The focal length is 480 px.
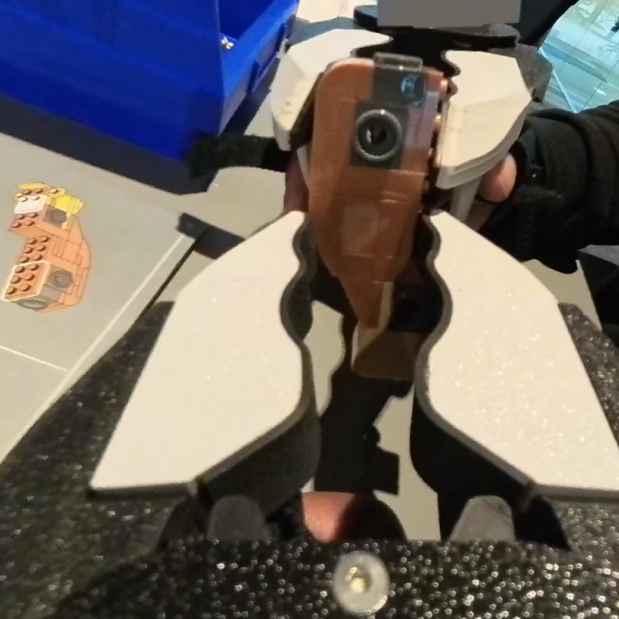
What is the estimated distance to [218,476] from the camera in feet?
0.223

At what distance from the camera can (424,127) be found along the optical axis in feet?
0.353

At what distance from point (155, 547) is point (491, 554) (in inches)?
1.50

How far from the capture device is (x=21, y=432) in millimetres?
161

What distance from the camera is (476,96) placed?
4.94 inches

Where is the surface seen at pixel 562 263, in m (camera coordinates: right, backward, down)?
(0.188, -0.330, -0.037)

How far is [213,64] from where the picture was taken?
0.217 m

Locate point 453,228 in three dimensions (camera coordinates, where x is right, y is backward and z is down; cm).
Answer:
(3.6, -11.1, -2.1)

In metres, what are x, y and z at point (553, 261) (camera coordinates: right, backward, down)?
(0.180, -0.327, -0.038)

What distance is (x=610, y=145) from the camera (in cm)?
29.0

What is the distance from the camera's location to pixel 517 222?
0.934 ft

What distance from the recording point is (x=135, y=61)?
0.225 m

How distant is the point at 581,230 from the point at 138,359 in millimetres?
320

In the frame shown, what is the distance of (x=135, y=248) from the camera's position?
0.218 meters
